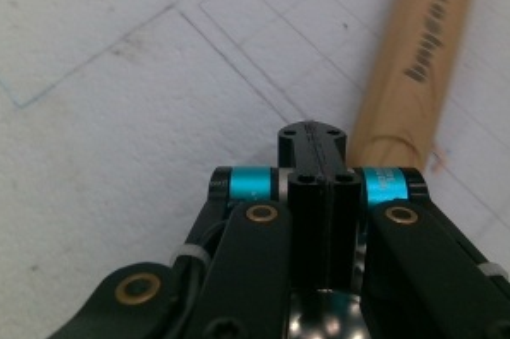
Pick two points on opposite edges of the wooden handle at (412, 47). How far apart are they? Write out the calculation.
Actual span ≈ 2.4 cm
Endpoints: (384, 39), (453, 59)
Span in pixels = √((453 - 384)² + (59 - 39)²) = 72 px
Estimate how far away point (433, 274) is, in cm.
5.5
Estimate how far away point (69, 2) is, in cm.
14.2
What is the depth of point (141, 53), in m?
0.13
